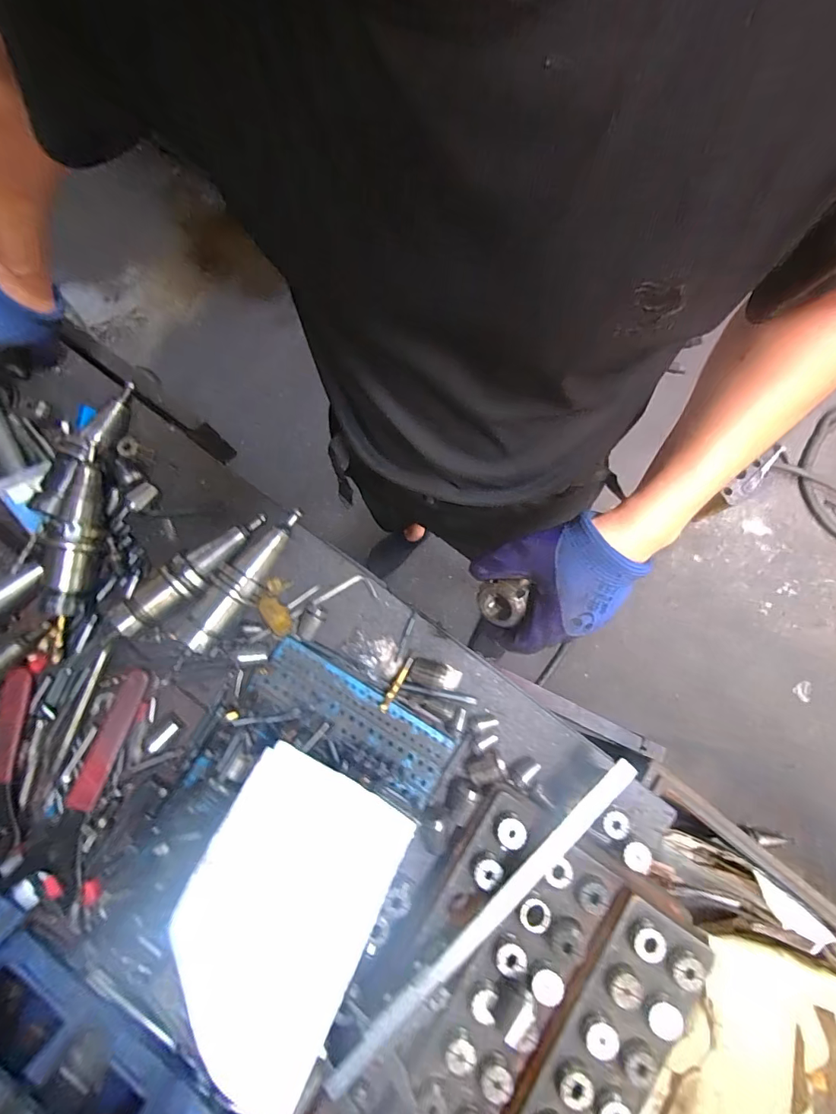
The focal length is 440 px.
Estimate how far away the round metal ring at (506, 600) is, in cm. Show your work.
Edges: (476, 599), (528, 599)
Physical size ≈ 4.6 cm
Size in the image = 528 − 476 = 52 px
Distance = focal length × physical size ÷ size in the image = 440 × 4.6 ÷ 52 = 38.9 cm
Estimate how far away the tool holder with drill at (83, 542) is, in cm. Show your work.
Edges: (108, 404), (56, 664)
Physical size ≈ 31.4 cm
Size in the image = √((108 − 56)² + (664 − 404)²) = 265 px
Distance = focal length × physical size ÷ size in the image = 440 × 31.4 ÷ 265 = 52.1 cm
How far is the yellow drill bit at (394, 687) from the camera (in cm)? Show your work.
Edges: (411, 657), (381, 711)
Physical size ≈ 7.3 cm
Size in the image = √((411 − 381)² + (711 − 657)²) = 62 px
Distance = focal length × physical size ÷ size in the image = 440 × 7.3 ÷ 62 = 51.8 cm
